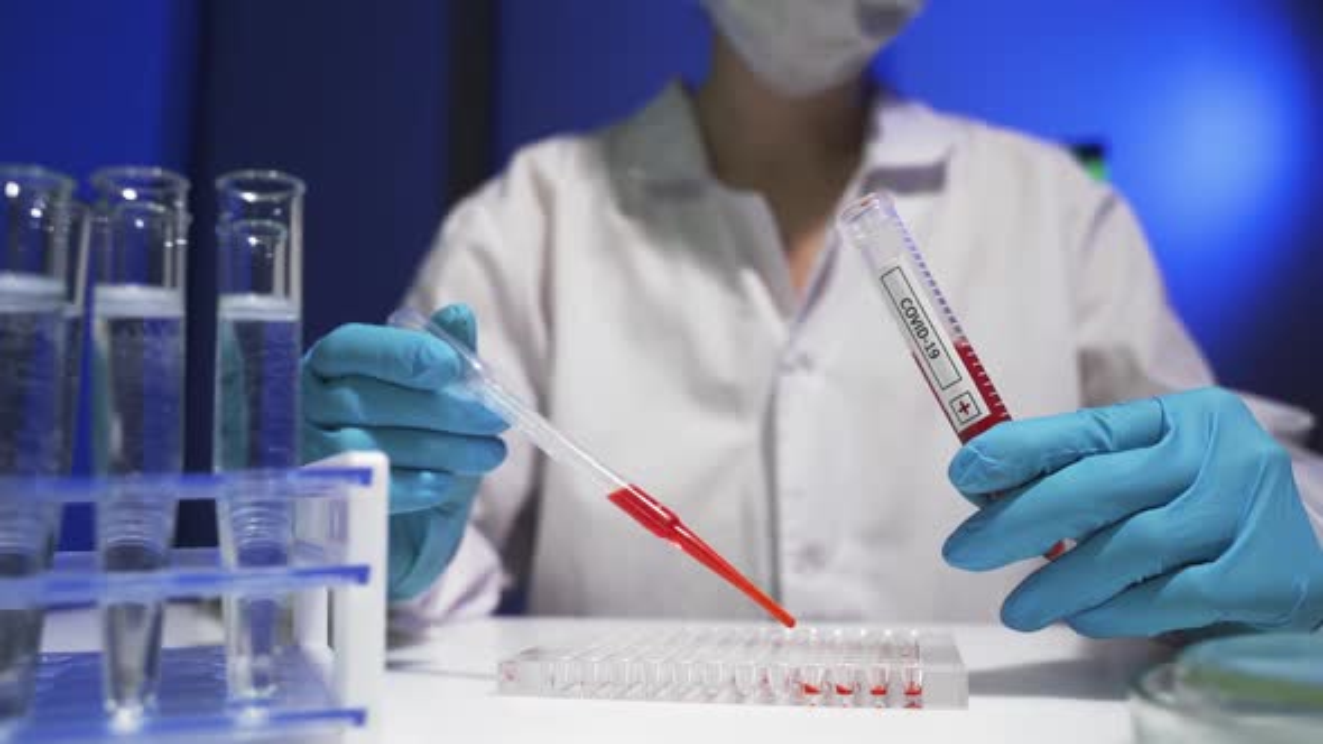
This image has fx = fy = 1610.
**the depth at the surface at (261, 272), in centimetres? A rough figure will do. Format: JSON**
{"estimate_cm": 46}

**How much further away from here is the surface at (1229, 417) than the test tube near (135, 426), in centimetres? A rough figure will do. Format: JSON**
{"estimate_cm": 13}

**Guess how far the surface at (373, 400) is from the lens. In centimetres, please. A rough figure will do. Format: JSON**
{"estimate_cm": 58}

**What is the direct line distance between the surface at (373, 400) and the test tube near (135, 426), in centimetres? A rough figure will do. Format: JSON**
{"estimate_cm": 15}

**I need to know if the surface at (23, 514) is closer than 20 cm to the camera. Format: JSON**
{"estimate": false}

